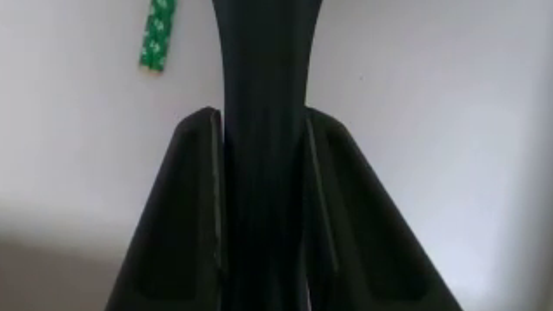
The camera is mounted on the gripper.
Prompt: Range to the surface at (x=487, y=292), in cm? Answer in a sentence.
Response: The range from the camera to the surface at (x=487, y=292) is 34.0 cm.

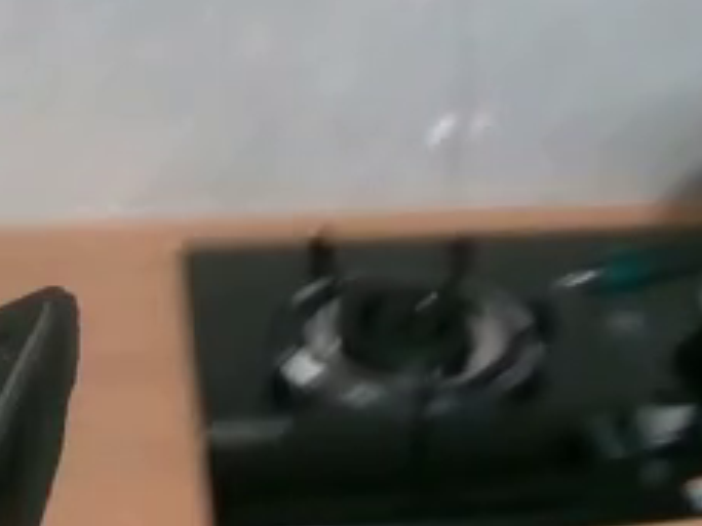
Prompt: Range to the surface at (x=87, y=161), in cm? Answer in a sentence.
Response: The range from the camera to the surface at (x=87, y=161) is 97.0 cm.

